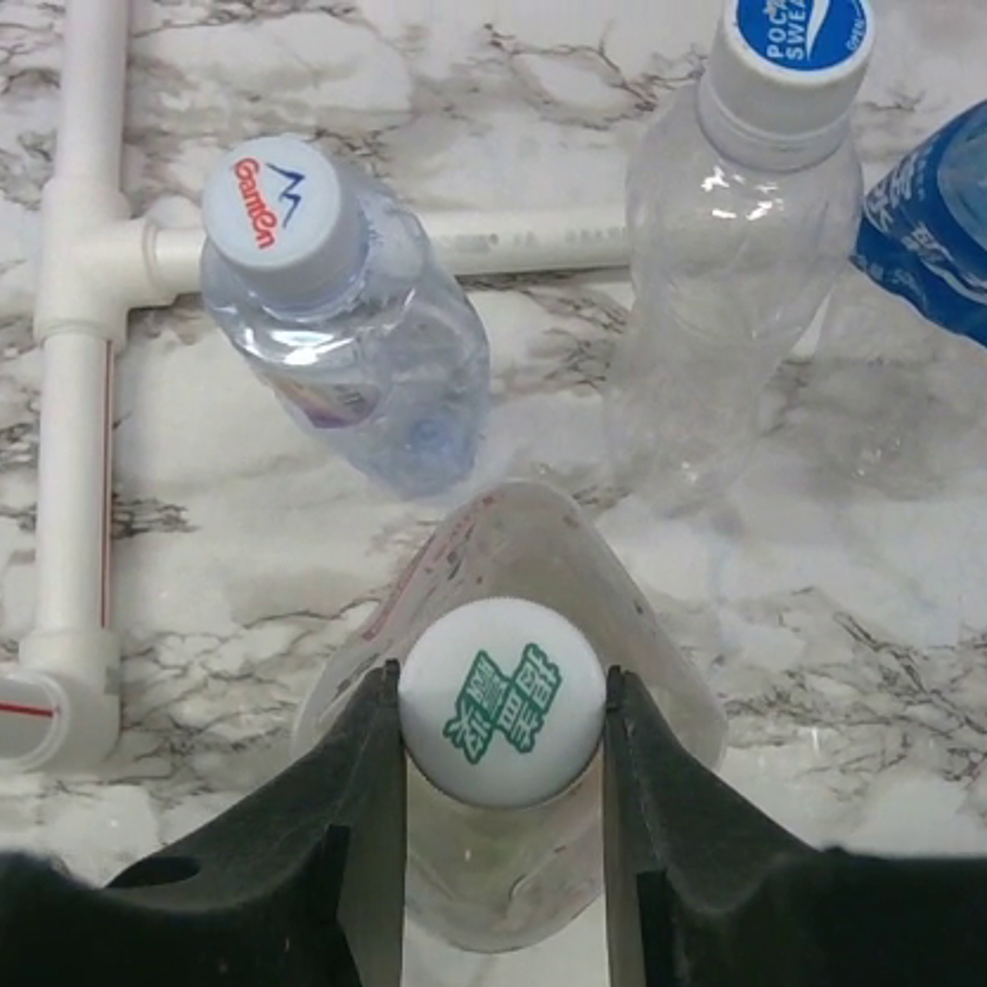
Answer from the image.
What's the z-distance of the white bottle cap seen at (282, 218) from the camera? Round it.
0.20 meters, roughly.

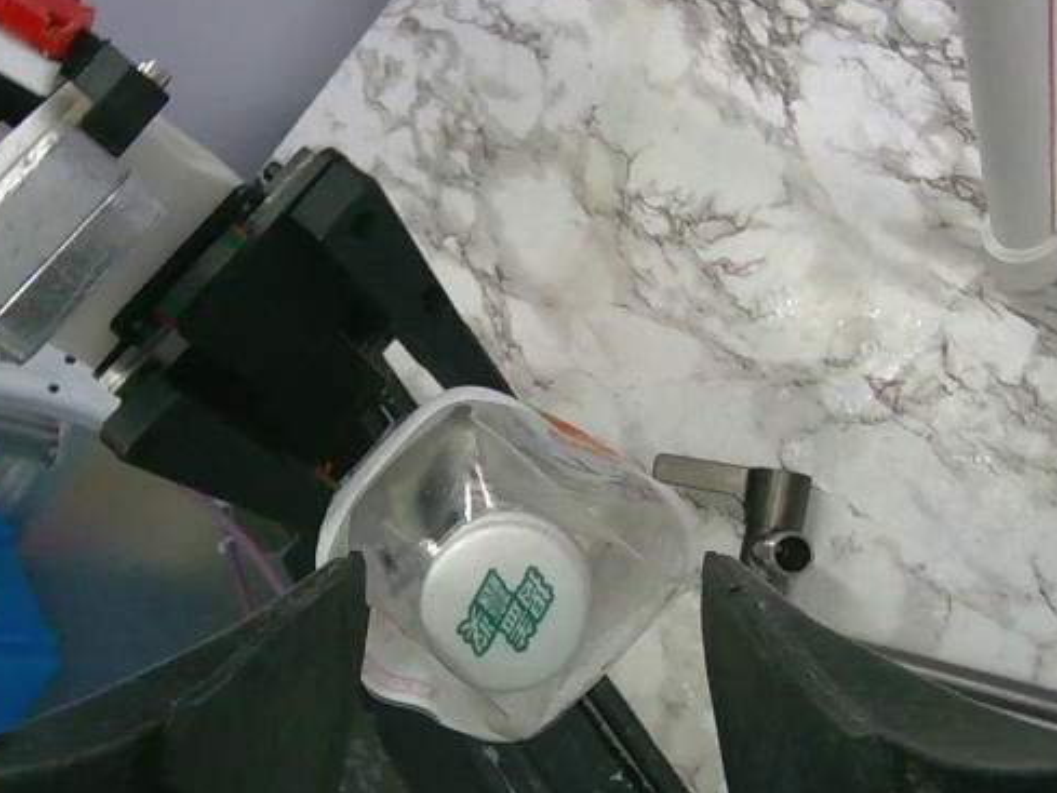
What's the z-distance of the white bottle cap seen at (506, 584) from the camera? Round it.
0.14 meters, roughly.

